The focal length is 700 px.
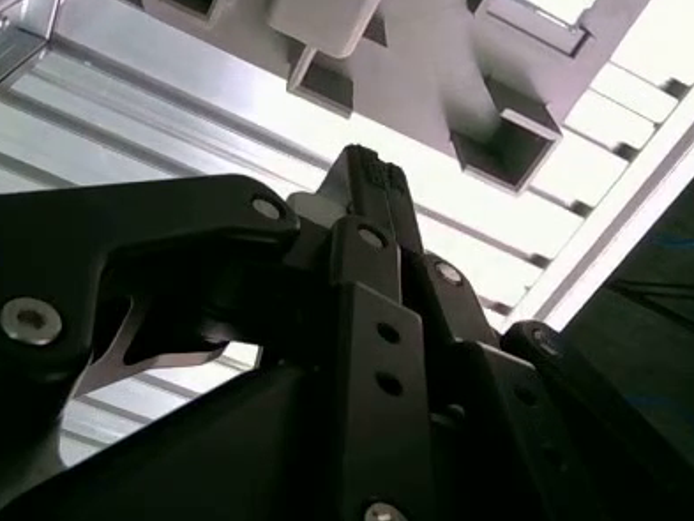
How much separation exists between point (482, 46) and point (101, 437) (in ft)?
1.238

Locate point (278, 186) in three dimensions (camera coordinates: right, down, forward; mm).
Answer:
(-39, -42, 393)

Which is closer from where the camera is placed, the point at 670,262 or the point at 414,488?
the point at 414,488

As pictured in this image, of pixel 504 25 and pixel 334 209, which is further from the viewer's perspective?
pixel 504 25

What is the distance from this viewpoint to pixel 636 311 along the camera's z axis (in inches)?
58.74

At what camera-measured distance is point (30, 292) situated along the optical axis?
76mm

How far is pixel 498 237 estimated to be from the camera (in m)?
0.413

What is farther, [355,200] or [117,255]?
[355,200]

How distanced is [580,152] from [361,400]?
1.103 ft

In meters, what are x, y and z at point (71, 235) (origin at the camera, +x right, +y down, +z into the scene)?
(-0.035, -0.003, 0.088)

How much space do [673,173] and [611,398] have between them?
0.312m

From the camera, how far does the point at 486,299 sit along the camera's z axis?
44.0cm

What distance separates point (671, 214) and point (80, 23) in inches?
51.40

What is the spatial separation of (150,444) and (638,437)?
75 mm

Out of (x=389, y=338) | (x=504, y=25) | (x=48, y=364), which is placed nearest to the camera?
(x=48, y=364)

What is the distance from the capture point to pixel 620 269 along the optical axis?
146.2cm

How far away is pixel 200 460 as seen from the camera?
71 millimetres

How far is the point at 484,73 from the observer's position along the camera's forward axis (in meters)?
0.351

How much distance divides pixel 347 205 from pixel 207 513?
8.5cm

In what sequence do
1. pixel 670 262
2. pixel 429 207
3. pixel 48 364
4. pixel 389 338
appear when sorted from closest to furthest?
1. pixel 48 364
2. pixel 389 338
3. pixel 429 207
4. pixel 670 262

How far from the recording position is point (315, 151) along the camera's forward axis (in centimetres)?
38.0

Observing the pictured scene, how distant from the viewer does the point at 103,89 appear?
0.359m

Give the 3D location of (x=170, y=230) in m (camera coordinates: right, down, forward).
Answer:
(-0.025, -0.004, 0.098)
